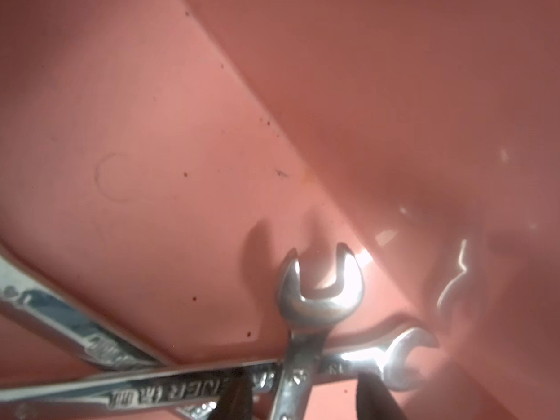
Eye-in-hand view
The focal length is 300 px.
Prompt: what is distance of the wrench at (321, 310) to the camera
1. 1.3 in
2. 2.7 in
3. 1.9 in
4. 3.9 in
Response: 4.

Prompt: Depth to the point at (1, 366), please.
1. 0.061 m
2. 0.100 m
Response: 2.

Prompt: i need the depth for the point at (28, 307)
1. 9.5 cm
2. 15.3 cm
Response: 1.

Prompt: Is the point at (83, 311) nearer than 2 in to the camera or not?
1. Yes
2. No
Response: 2.

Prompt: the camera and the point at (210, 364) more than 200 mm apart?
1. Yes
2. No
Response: 2.

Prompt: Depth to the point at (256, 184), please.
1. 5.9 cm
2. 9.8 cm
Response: 2.

